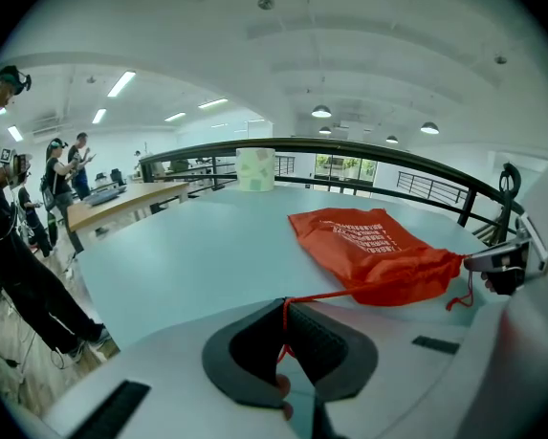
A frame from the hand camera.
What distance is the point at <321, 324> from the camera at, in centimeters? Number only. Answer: 6
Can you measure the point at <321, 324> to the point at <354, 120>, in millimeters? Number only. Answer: 6417
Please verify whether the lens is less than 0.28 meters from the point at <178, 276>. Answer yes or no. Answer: yes
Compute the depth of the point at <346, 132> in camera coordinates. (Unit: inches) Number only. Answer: 195
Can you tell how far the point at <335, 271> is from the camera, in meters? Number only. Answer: 0.17
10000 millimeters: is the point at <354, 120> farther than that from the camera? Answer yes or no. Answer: no
